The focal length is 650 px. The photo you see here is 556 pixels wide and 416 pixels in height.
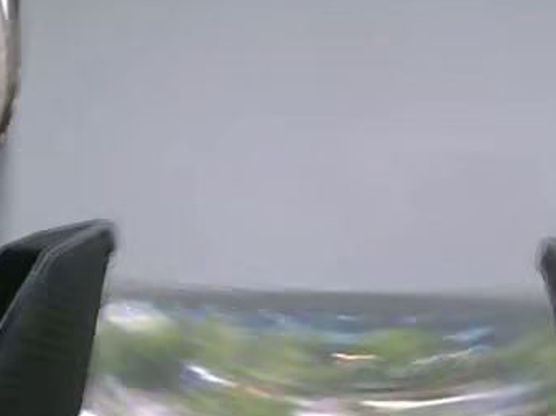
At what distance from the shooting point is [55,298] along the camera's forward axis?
0.078m

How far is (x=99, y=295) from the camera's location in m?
0.096

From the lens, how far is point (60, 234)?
88 millimetres

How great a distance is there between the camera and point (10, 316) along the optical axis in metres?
0.068
